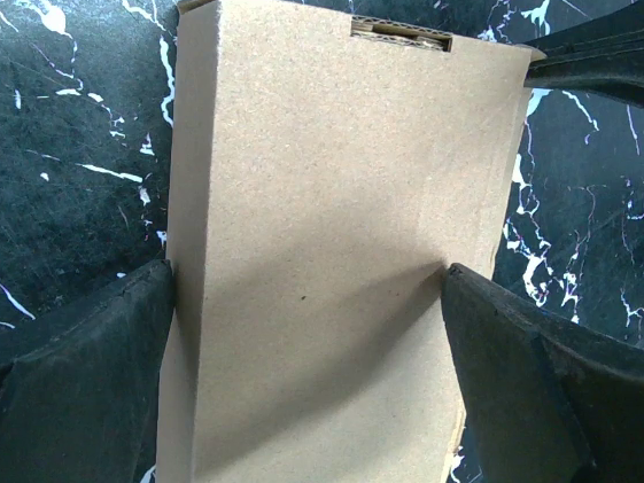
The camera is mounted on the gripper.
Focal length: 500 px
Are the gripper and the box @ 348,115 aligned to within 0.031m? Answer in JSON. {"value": false}
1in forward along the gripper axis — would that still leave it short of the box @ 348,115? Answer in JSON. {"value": false}
